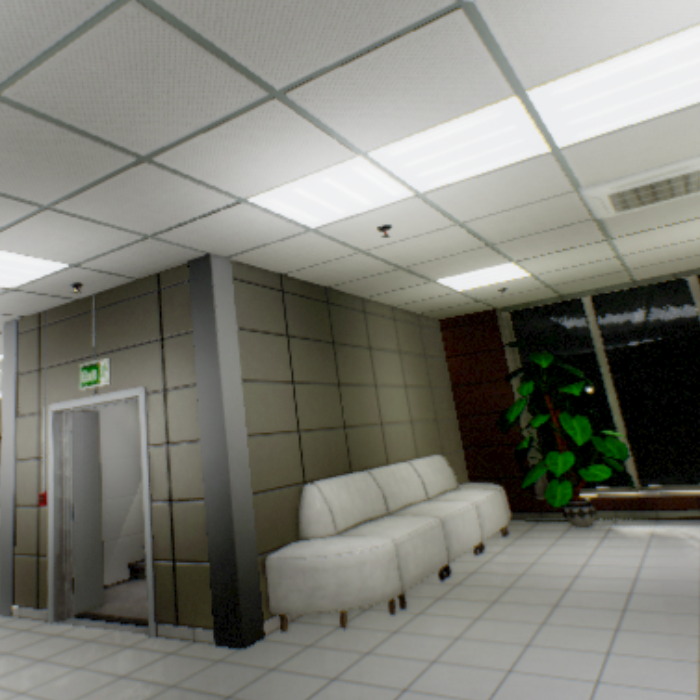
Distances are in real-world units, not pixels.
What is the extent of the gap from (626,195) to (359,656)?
424cm

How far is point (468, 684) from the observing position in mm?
4154

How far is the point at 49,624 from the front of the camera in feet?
19.7

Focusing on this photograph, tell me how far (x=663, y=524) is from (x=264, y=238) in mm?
6810

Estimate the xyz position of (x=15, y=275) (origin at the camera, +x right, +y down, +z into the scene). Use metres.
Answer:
(-3.18, -0.70, 5.19)

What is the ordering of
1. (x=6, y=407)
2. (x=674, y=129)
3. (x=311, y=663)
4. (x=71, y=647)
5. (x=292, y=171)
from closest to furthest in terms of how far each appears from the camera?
1. (x=292, y=171)
2. (x=674, y=129)
3. (x=311, y=663)
4. (x=71, y=647)
5. (x=6, y=407)

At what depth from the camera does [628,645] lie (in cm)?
468

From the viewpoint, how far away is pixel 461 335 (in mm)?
10760

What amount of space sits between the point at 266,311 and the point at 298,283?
0.81 metres

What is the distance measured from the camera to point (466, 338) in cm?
1071

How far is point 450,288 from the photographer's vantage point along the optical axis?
334 inches

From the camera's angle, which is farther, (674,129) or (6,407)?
(6,407)

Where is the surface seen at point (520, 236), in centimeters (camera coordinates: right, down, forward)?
(172, -121, 640)

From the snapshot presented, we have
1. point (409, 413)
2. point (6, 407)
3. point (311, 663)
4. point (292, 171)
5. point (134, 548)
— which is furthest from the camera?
point (409, 413)

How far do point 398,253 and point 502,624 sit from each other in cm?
337

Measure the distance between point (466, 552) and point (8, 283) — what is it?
6.22 meters

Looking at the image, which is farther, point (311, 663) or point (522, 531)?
point (522, 531)

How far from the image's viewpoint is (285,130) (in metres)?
3.35

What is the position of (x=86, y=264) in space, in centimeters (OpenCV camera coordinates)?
(-247, -79, 518)

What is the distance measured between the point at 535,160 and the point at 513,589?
400cm

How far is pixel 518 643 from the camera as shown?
15.8ft

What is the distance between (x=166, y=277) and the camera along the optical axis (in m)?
5.69

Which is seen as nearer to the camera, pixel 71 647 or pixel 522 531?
pixel 71 647
